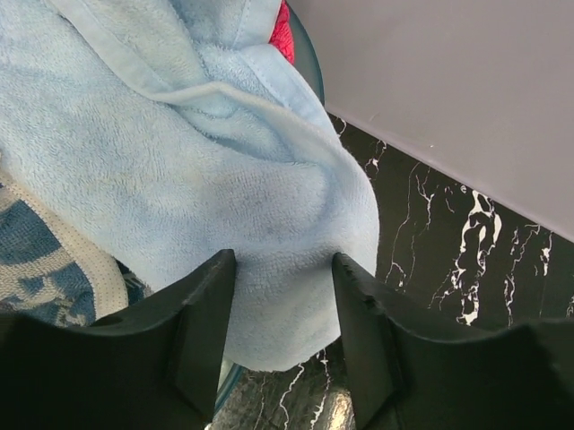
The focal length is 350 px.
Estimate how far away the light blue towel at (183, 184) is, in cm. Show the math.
True span ≈ 15.5 cm
Edge pixels: (23, 184), (369, 184)
Span in the image = 369 - 23 = 346 px
Distance from the camera = focal length · true span / span in the image = 350 · 15.5 / 346 = 15.7 cm
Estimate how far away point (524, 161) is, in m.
0.248
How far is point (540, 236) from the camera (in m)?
0.326
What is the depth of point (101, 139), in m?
0.164
